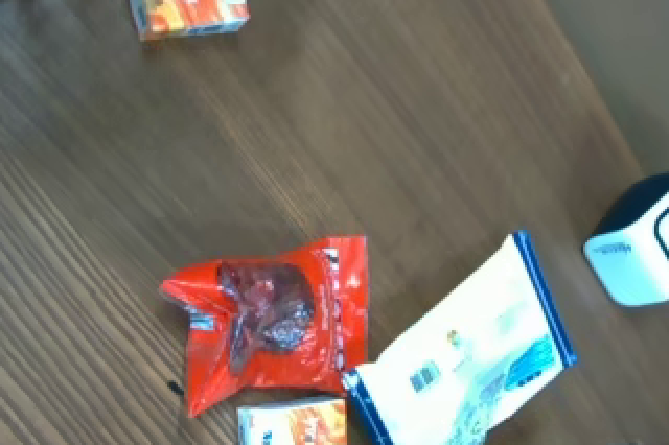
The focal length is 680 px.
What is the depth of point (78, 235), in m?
0.41
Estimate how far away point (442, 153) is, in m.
0.57
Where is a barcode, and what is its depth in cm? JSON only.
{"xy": [427, 372], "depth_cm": 51.1}
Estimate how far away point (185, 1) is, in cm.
43.6
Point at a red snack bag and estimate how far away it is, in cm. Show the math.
Position in the image: (279, 310)
Edges: (262, 259), (280, 385)
Size in the image = √((280 − 262)² + (385 − 259)²) = 127 px
True size ≈ 8.4 cm
Distance = focal length × true size / size in the image = 680 × 8.4 / 127 = 45.0 cm
